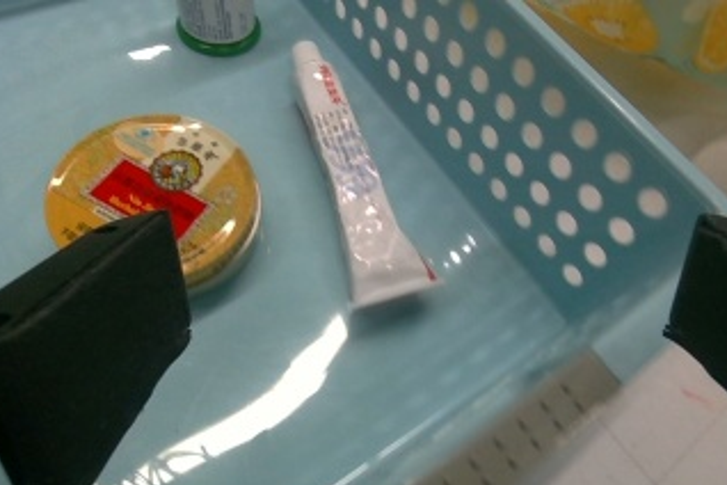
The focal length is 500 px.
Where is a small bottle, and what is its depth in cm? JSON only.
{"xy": [218, 21], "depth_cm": 22.0}
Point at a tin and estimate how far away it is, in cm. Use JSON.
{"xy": [154, 197], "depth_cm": 17.1}
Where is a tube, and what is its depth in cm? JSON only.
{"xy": [357, 207], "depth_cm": 18.9}
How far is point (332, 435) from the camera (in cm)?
17.0
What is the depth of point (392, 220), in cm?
18.8
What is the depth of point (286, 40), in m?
0.246
